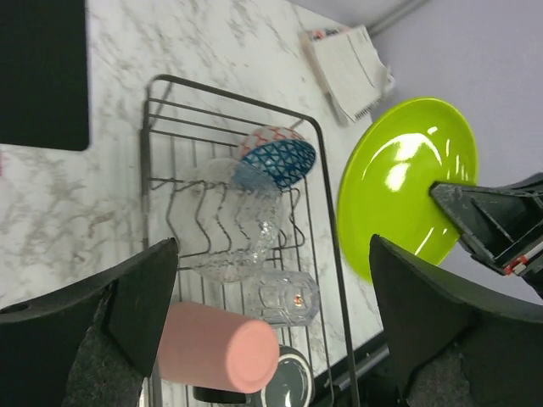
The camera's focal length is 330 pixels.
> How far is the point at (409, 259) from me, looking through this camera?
approx. 4.5 in
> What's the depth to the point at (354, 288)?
approx. 25.0 in
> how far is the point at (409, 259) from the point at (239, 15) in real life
approx. 23.5 in
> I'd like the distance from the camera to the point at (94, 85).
approx. 15.6 in
